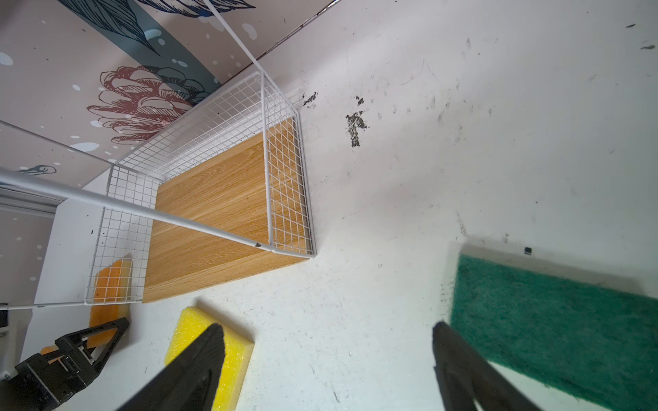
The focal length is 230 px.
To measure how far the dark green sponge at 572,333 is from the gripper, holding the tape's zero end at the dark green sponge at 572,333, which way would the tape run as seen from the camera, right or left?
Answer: Left
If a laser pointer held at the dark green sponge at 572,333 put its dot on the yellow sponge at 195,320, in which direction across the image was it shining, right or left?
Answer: Left
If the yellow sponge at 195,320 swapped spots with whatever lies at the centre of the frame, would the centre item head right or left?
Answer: Left
